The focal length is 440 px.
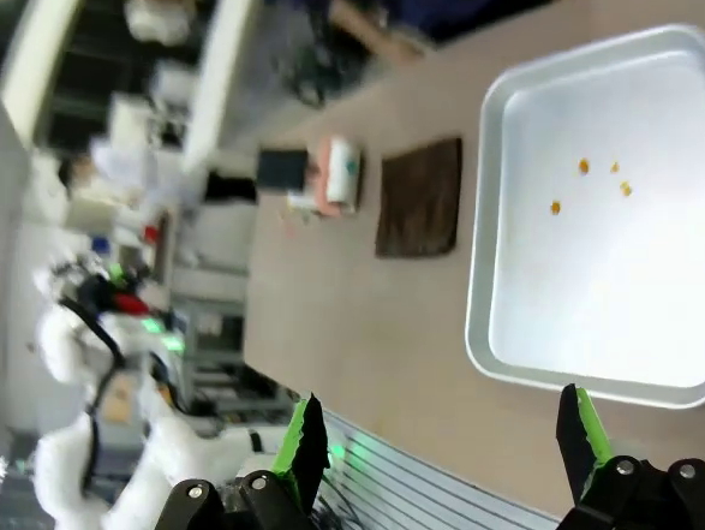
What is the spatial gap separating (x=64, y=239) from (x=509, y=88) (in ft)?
19.977

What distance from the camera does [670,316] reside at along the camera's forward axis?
0.313 meters

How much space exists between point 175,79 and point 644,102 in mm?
5152

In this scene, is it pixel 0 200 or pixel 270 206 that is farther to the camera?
pixel 0 200

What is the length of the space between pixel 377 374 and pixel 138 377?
265.3 cm

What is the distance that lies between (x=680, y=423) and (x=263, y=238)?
963 mm

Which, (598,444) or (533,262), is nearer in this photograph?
(598,444)

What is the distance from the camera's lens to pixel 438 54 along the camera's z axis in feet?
2.041

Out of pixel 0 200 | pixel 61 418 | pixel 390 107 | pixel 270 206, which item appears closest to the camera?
pixel 390 107

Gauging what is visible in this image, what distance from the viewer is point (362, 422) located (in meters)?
0.656

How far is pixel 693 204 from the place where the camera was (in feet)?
1.000

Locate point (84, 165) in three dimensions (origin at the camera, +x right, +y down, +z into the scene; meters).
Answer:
(-1.585, -0.599, 2.220)

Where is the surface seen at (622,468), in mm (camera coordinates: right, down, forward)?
(58, 43, 74)

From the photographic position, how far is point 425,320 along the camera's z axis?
57.4cm

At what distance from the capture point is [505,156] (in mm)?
498

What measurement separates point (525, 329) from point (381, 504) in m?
0.532

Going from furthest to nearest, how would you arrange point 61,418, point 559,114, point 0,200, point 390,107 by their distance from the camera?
point 61,418 > point 0,200 > point 390,107 > point 559,114

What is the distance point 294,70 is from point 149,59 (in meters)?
4.406

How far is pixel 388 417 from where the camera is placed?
0.607 meters

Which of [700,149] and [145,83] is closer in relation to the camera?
[700,149]

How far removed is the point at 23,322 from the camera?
15.062 ft

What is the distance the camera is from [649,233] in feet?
1.118

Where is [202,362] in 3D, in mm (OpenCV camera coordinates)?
(-822, 529, 2261)
